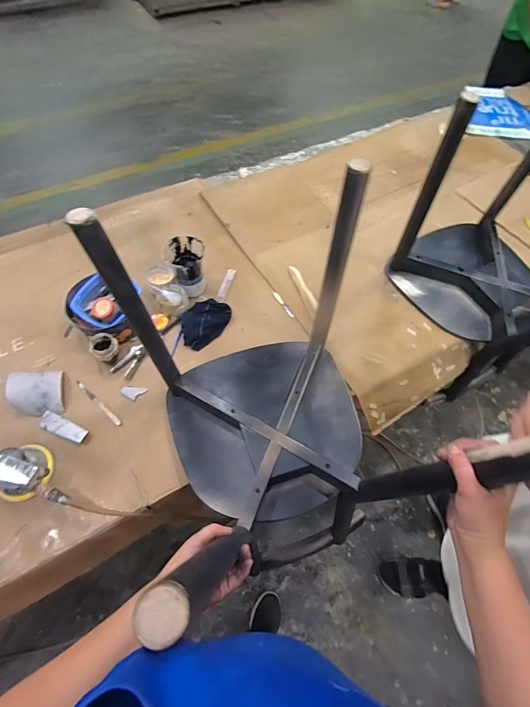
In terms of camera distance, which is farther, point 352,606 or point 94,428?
point 352,606

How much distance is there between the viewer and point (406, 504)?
1.317m

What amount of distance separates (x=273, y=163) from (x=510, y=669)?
4.859 feet

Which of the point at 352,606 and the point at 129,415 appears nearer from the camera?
the point at 129,415

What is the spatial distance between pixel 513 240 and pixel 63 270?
1.439 m

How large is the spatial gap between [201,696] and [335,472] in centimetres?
48.8

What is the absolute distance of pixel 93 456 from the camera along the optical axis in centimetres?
79.6

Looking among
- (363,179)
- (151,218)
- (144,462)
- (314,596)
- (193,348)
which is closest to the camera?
(363,179)

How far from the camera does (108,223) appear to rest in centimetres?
107.0

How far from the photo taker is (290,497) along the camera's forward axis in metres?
0.687

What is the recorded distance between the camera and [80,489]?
763 mm

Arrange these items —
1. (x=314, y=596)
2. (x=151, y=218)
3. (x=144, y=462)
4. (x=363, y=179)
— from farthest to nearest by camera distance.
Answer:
(x=314, y=596)
(x=151, y=218)
(x=144, y=462)
(x=363, y=179)

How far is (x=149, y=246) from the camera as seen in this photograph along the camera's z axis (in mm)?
1057

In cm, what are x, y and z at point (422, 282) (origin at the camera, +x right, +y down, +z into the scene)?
(47.1, -21.0, 103.6)

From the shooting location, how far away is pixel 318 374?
2.849 feet

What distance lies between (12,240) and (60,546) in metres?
0.904

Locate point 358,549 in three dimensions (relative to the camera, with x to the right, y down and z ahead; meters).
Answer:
(0.338, 0.708, 1.251)

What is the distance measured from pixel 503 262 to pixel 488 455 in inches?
34.85

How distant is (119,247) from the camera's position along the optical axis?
3.301 feet

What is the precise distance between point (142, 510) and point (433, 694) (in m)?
1.095

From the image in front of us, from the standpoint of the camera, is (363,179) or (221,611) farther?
(221,611)

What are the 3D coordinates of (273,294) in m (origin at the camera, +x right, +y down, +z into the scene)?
(0.025, -0.172, 1.015)

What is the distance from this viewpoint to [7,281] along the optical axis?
40.05 inches
